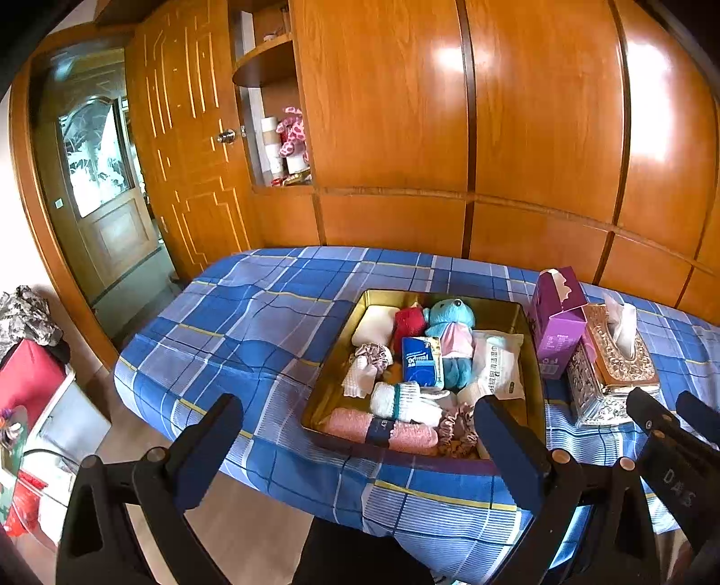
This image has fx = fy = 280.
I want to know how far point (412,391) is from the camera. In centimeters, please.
Maybe 31.0 cm.
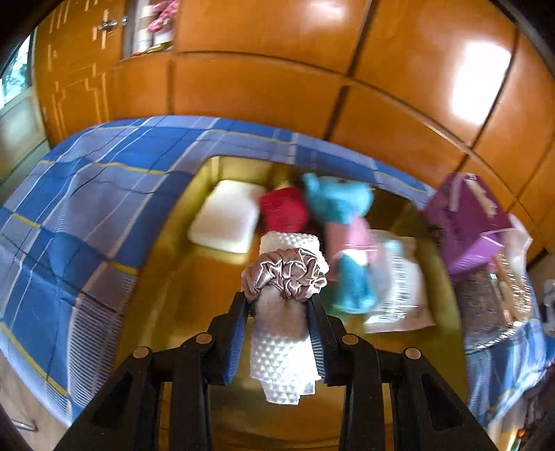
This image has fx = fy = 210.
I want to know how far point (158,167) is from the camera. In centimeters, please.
Maybe 27.5 cm.
